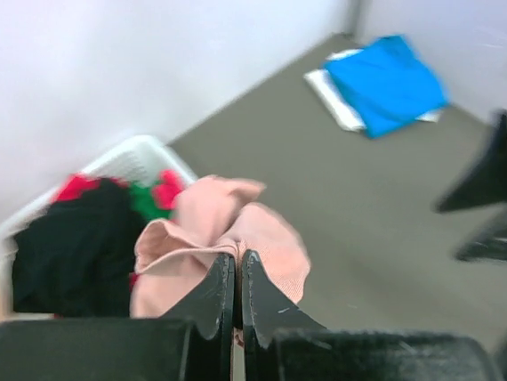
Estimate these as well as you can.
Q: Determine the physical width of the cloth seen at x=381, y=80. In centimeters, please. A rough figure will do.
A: 19 cm
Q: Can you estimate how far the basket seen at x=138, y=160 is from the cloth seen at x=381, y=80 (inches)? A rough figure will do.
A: 21 in
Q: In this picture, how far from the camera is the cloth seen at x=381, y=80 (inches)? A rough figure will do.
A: 29 in
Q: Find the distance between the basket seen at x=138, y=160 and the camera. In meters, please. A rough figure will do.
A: 0.69 m
